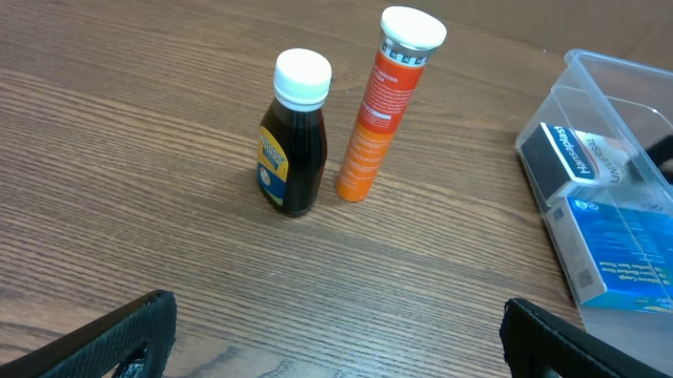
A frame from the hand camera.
Closer to the gripper's fingertips: the container seen at [583, 198] or the white cap seen at [302, 77]?
The white cap
Pretend the robot grabs the container seen at [583, 198] and brings it to the dark bottle seen at [292, 141]. Does the gripper carry it left or right in the frame?
Left
Is the container seen at [583, 198] down or up from the dark bottle seen at [292, 141] as it appears in the image?
Down
